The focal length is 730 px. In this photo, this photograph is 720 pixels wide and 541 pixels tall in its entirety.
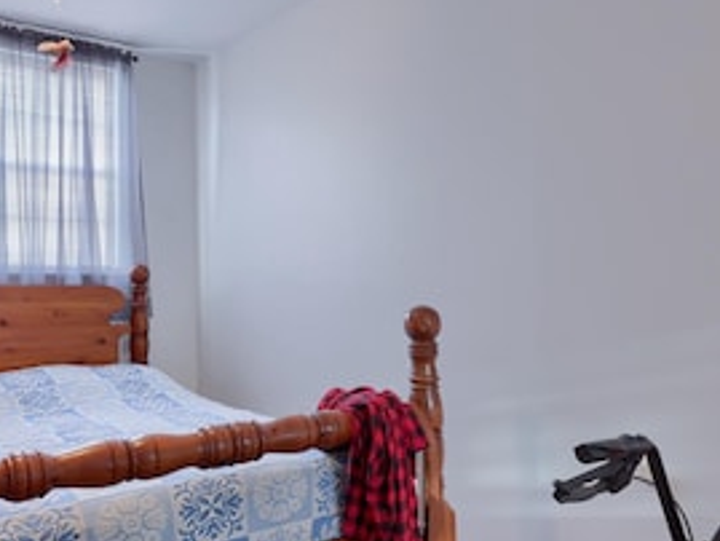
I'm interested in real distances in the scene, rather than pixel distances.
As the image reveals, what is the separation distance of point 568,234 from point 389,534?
45.4 inches

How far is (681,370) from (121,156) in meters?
2.92

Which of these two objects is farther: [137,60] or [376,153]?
[137,60]

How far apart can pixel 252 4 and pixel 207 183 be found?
110 cm

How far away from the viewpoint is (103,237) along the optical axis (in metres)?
3.81

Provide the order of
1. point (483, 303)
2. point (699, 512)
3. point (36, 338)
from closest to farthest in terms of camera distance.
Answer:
point (699, 512) < point (483, 303) < point (36, 338)

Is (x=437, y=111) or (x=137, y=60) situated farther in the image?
(x=137, y=60)

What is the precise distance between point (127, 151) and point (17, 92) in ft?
2.07

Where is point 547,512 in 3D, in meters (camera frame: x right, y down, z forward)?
(0.62, 0.83, 2.56)

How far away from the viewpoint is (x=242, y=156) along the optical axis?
4.00 m

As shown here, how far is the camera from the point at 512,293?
2706 mm

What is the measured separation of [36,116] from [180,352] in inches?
60.3

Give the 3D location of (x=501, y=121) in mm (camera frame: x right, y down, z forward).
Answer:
(489, -531, 2737)

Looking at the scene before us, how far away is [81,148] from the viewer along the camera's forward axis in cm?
371

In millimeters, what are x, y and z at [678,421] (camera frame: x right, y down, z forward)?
(908, 445, 2237)

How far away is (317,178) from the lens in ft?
11.5

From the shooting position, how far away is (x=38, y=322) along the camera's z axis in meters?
3.48

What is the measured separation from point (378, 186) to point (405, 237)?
0.90 ft

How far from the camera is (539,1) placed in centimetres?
264

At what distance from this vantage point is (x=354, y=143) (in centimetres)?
331

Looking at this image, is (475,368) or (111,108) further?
(111,108)

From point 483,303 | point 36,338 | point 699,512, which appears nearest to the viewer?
point 699,512

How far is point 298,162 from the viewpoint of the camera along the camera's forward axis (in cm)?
363
